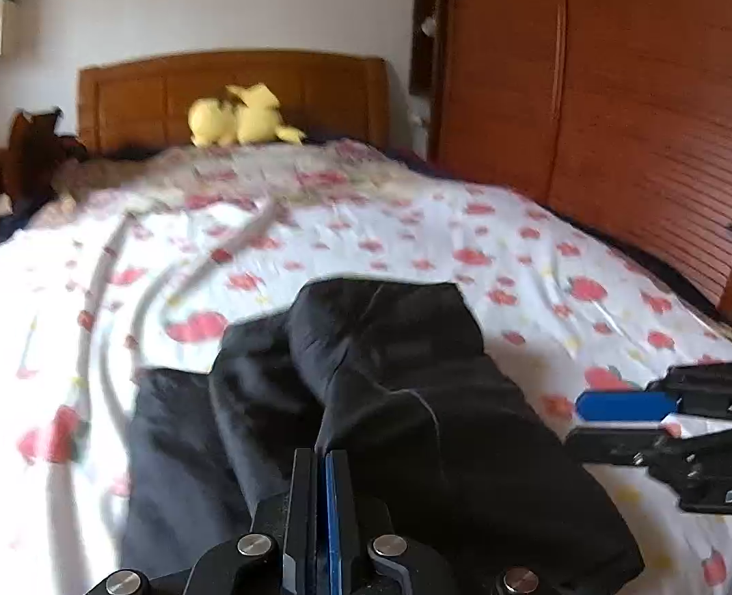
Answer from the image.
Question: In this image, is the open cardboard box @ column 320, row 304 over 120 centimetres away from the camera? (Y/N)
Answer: not found

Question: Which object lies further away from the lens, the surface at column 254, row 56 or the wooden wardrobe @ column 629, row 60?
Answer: the surface at column 254, row 56

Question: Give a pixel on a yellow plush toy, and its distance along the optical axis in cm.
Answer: column 240, row 118, 161 centimetres

